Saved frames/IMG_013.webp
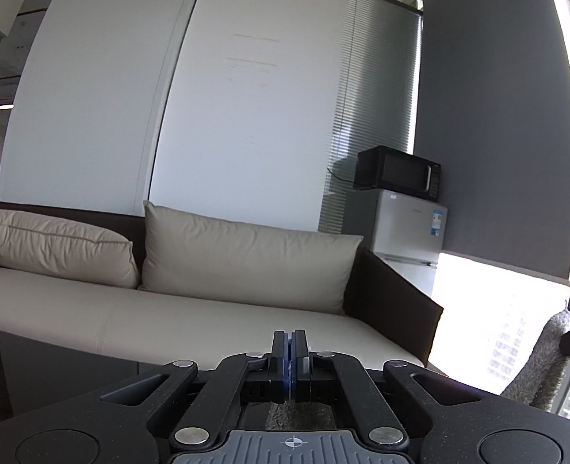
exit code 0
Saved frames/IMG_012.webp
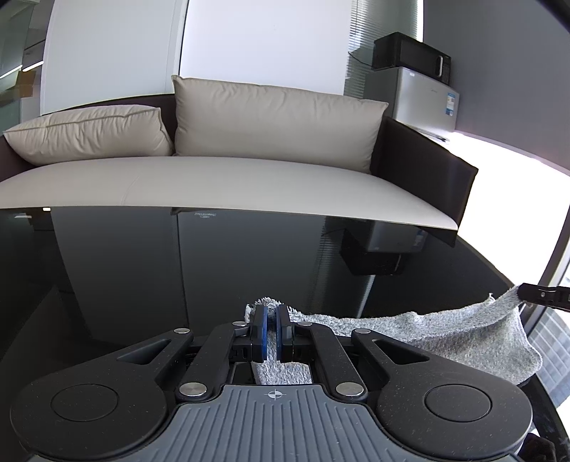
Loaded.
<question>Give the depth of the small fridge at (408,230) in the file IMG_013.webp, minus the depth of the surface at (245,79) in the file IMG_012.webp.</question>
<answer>0.50 metres</answer>
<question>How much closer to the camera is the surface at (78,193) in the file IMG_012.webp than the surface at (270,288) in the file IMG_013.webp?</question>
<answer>0.83 metres</answer>
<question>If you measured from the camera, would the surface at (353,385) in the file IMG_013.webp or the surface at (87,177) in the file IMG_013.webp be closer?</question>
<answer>The surface at (353,385) in the file IMG_013.webp</answer>
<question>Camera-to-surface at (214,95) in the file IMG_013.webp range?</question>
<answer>1.65 metres</answer>
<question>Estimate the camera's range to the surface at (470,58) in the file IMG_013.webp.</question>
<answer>1.60 metres</answer>
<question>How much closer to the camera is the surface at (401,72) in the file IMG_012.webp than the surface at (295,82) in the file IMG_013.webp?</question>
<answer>0.62 metres</answer>
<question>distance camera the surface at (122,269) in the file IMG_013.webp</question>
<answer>1.24 metres</answer>
